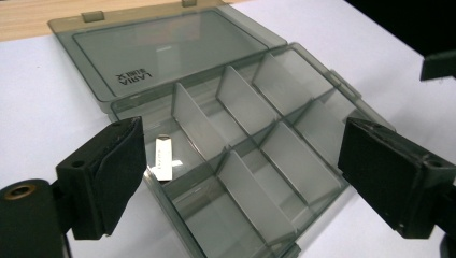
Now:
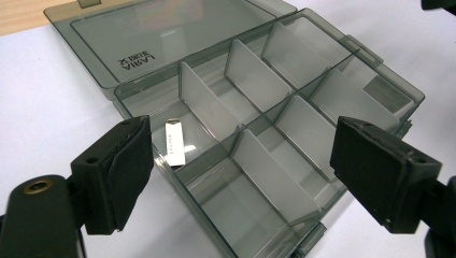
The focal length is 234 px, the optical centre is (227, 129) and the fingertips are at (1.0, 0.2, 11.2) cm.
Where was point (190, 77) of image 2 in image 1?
[184, 97]
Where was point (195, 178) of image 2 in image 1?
[180, 193]
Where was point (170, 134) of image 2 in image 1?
[159, 150]
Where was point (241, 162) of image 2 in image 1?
[225, 181]
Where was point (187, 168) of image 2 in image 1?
[174, 183]
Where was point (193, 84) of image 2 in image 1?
[185, 103]
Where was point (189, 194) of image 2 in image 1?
[174, 208]
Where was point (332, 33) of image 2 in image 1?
[318, 67]
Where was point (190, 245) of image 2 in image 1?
out of view
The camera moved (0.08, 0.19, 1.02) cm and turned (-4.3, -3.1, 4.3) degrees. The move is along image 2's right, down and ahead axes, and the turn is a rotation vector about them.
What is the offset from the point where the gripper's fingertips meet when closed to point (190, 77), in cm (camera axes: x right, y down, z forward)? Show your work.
Same point in image 1: (184, 97)
Lens distortion: small
Without the rotation = (184, 97) rotated by (4.3, 3.1, -4.3) degrees = (194, 82)
Shift in y = 82 − 77 = 5 px, too small to triangulate
Depth by eye ≈ 15.9 cm
Right of the camera = (x − centre x) × depth ÷ focal length = (190 − 227) × 15.9 ÷ 234 = -2.5 cm
Down from the camera = (y − centre y) × depth ÷ focal length = (77 − 129) × 15.9 ÷ 234 = -3.5 cm
From the fingertips = (right, down, depth) − fingertips = (-2.5, -3.5, 15.9) − (1.0, 0.2, 11.2) = (-3.5, -3.7, 4.7) cm
Is that point where the fingertips would close? no
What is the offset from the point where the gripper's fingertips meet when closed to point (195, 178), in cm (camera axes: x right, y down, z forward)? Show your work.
Same point in image 1: (180, 193)
Lens distortion: small
Without the rotation = (180, 193) rotated by (4.3, 3.1, -4.3) degrees = (198, 177)
Shift in x = 198 − 195 = 3 px, too small to triangulate
Depth by eye ≈ 15.3 cm
Right of the camera = (x − centre x) × depth ÷ focal length = (195 − 227) × 15.3 ÷ 234 = -2.1 cm
Down from the camera = (y − centre y) × depth ÷ focal length = (178 − 129) × 15.3 ÷ 234 = 3.2 cm
From the fingertips = (right, down, depth) − fingertips = (-2.1, 3.2, 15.3) − (1.0, 0.2, 11.2) = (-3.1, 3.0, 4.1) cm
Is that point where the fingertips would close? no
